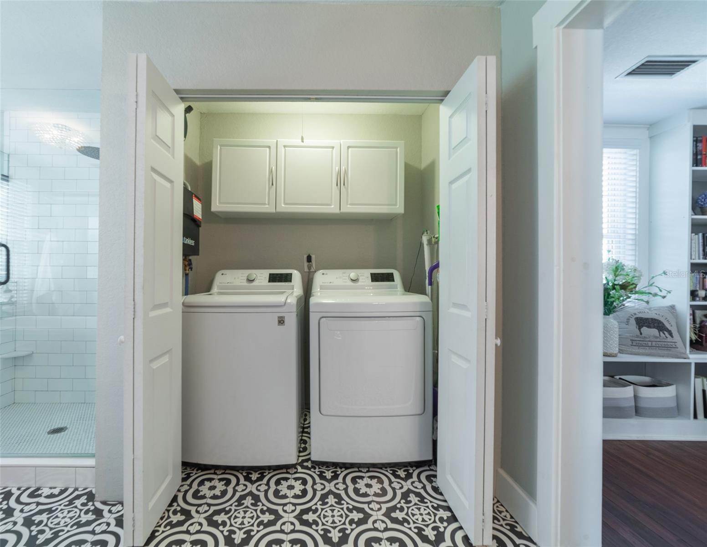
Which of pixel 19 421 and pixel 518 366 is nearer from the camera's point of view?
pixel 518 366

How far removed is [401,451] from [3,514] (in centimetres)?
191

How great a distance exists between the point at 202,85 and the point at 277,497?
2052mm

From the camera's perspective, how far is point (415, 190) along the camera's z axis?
304cm

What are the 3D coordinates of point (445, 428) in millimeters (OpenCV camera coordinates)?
(443, 749, 1748)

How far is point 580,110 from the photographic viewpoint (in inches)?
51.9

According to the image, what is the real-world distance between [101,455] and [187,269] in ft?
3.75

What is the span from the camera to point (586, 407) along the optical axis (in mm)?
1332

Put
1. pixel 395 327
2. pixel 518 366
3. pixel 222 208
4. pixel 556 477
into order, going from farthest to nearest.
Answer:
pixel 222 208 > pixel 395 327 > pixel 518 366 > pixel 556 477

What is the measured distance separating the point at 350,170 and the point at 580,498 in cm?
224

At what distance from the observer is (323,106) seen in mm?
2797

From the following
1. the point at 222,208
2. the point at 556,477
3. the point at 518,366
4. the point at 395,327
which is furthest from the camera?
the point at 222,208

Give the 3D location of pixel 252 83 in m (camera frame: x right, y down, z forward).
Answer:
(-0.49, -0.92, 1.75)

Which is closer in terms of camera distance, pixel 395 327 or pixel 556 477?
pixel 556 477

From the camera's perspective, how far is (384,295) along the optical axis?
8.08 ft

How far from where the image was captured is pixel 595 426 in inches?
52.7

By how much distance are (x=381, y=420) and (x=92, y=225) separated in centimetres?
202

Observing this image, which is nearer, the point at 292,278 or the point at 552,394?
the point at 552,394

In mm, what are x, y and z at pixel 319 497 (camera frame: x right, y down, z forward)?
(-172, 1120, 1814)

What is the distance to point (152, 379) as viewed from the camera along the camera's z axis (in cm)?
150

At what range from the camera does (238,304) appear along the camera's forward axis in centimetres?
199

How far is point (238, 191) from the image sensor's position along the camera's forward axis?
2.63m

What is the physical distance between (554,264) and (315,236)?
78.0 inches
